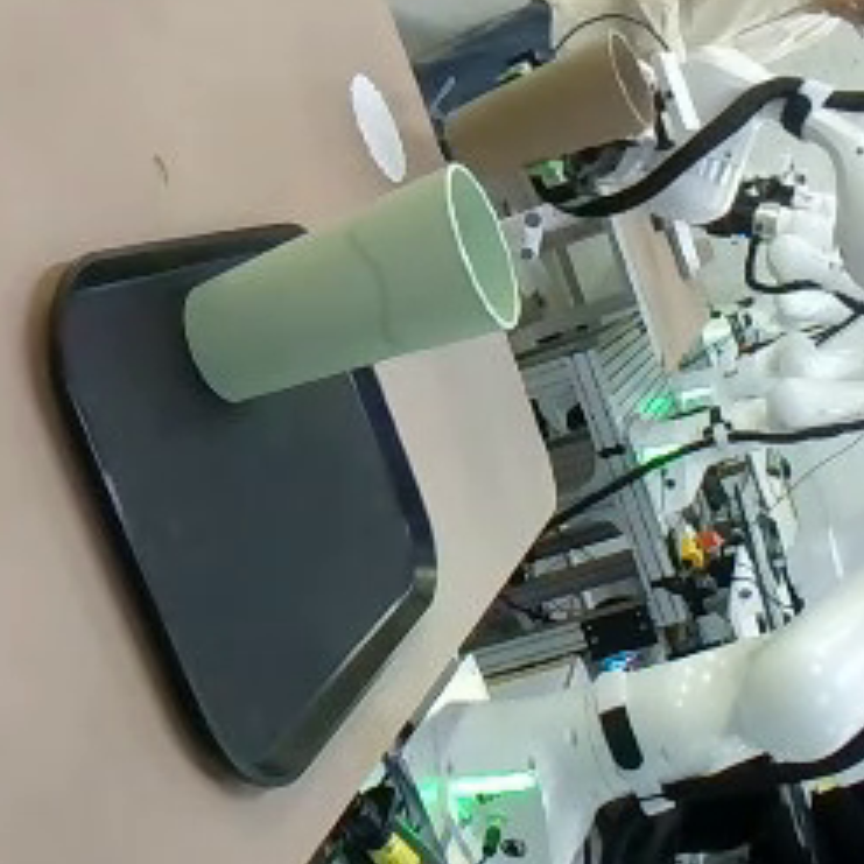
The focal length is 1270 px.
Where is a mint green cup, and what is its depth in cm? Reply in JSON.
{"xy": [397, 281], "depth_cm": 58.7}
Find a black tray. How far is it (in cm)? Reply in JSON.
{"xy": [264, 519], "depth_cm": 65.8}
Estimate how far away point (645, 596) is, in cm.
257.8
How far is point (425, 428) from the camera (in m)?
0.941
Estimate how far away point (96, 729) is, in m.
0.479
